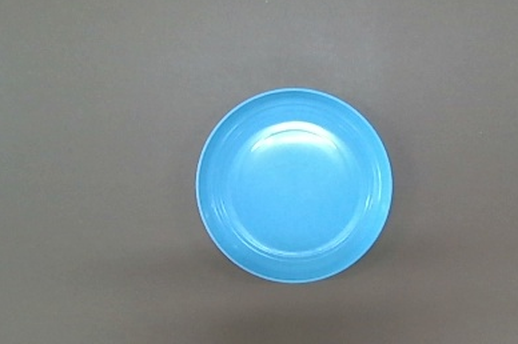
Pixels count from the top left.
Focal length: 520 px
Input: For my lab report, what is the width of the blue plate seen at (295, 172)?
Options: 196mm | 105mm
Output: 196mm
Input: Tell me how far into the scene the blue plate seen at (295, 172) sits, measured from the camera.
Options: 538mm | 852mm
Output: 538mm
